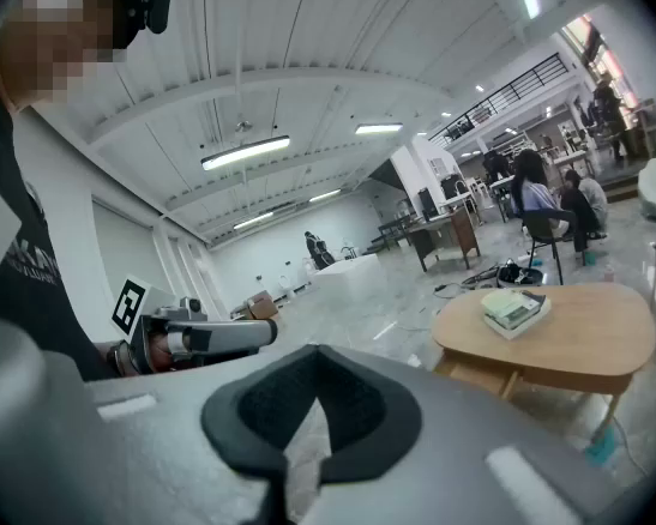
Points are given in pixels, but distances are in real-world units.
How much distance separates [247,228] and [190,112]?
11.394ft

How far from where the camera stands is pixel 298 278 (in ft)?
16.042

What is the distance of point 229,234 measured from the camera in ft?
14.512

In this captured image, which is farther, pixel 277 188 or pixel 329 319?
pixel 277 188

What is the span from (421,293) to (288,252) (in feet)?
11.647

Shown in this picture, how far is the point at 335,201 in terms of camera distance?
198.63 inches

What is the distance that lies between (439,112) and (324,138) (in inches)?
103.28

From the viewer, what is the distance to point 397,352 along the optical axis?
1.425 metres

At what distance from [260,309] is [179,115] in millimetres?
4156

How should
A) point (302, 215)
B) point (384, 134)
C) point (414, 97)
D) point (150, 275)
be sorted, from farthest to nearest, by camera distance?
point (302, 215)
point (384, 134)
point (414, 97)
point (150, 275)

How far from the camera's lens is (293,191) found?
185.86 inches

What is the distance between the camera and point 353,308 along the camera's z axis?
2789 mm

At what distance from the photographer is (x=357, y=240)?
521.6cm

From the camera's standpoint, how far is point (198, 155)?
1883mm

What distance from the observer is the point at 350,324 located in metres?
2.330

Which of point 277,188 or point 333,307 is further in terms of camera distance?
point 277,188

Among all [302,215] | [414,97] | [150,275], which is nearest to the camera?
[150,275]

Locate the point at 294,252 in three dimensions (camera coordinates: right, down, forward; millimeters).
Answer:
(-917, -277, 4874)

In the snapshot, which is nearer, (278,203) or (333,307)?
(333,307)

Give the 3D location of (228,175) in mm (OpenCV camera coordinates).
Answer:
(-1743, -1530, 2727)

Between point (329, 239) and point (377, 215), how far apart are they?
5.436 ft

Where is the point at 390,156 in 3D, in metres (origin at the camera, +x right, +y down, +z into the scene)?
(1.818, -3.025, 4.613)

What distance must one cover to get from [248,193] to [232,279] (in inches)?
89.16
